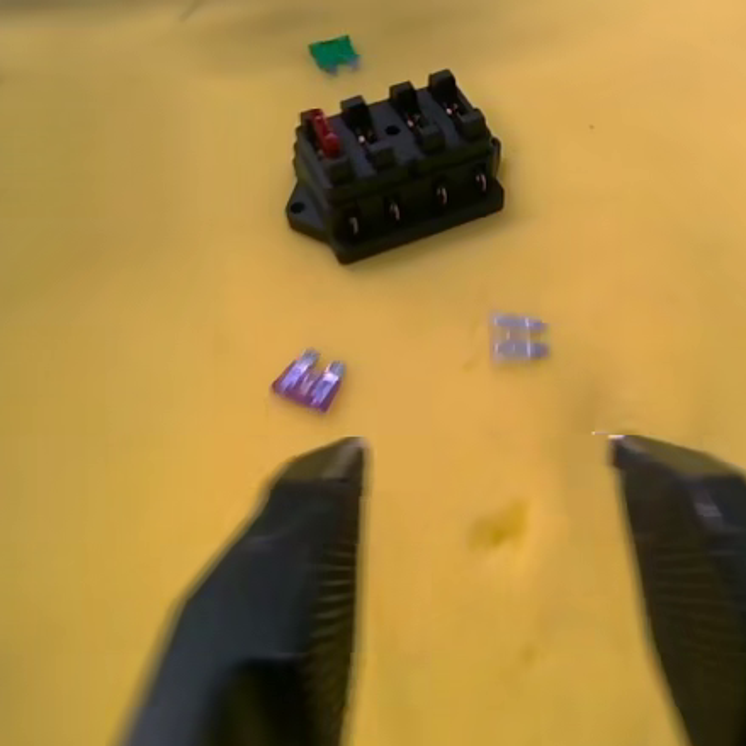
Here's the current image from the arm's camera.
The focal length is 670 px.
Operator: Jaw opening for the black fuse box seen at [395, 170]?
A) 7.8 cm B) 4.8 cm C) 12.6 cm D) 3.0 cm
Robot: B) 4.8 cm
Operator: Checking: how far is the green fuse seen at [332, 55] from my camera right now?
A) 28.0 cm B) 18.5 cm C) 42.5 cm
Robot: A) 28.0 cm
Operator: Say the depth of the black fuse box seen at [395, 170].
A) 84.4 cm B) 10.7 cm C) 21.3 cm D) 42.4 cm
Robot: C) 21.3 cm
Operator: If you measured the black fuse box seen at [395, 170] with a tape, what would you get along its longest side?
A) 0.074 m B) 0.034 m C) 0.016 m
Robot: A) 0.074 m
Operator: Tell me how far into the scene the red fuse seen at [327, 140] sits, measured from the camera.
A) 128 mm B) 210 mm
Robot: B) 210 mm
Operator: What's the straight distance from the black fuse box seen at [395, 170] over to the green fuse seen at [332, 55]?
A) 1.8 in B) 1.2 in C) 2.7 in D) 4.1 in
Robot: D) 4.1 in
